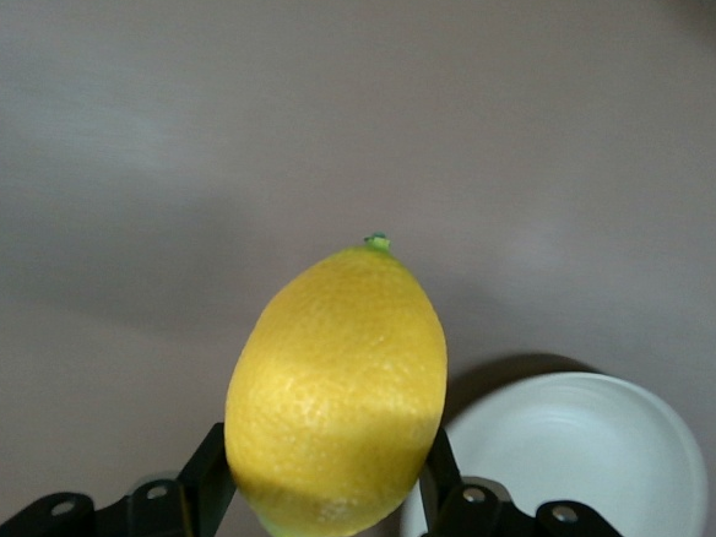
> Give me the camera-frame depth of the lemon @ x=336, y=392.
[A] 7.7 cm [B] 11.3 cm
[B] 11.3 cm
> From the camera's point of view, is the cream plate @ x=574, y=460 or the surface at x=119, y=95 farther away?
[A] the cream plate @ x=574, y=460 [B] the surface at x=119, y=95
[A] the cream plate @ x=574, y=460
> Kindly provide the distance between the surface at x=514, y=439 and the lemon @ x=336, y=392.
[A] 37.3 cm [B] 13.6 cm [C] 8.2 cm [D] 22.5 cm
[D] 22.5 cm
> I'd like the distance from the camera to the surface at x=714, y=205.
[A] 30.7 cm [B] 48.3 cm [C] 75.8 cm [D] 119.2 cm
[A] 30.7 cm
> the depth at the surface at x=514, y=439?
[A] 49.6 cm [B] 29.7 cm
[B] 29.7 cm
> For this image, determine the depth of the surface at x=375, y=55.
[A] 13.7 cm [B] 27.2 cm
[B] 27.2 cm
